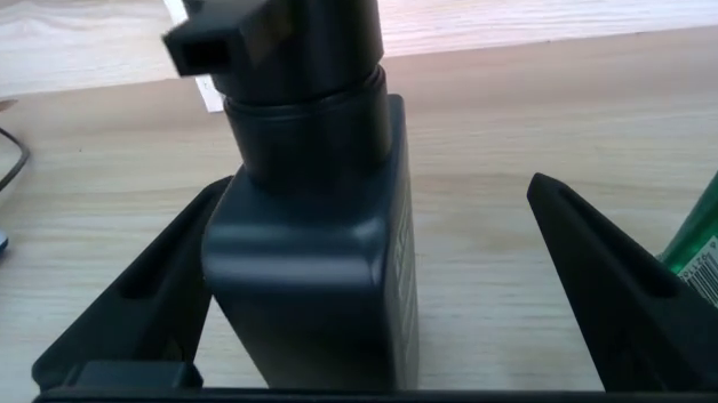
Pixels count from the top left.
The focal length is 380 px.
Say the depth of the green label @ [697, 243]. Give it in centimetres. I'd estimate 10.5 centimetres.
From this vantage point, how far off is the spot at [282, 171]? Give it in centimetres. Looks like 7.1 centimetres.
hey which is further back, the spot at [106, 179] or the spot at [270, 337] The spot at [106, 179] is more distant.
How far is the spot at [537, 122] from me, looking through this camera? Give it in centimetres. Around 27.2 centimetres.
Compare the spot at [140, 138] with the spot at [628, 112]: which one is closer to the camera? Closer: the spot at [628, 112]
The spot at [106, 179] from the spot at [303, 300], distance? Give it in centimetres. Close to 30.6 centimetres.
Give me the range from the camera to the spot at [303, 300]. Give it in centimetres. Looks like 6.7 centimetres.
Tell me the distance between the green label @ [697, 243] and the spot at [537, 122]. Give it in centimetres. I get 18.4 centimetres.
